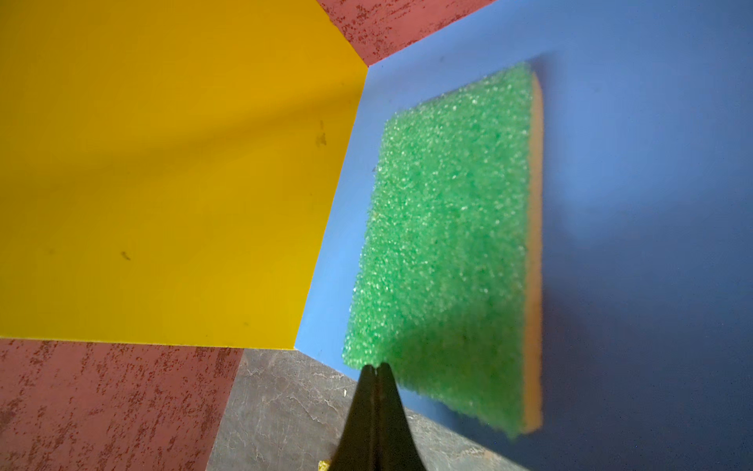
> How wide is the green sponge at (448, 244) from the gripper's point of view?
A) 12 centimeters
B) 7 centimeters
B
> The green sponge at (448, 244) is how far from the camera?
A) 10 centimeters
B) 6 centimeters
A
> How far is the yellow side panel at (163, 183) from me, looking through this camera?
A) 17 centimeters
B) 11 centimeters
C) 27 centimeters
B
> Please compute the straight-line distance between the yellow side panel at (163, 183) and the green sponge at (448, 244).
A) 49 centimeters
B) 6 centimeters
C) 12 centimeters
D) 24 centimeters
C
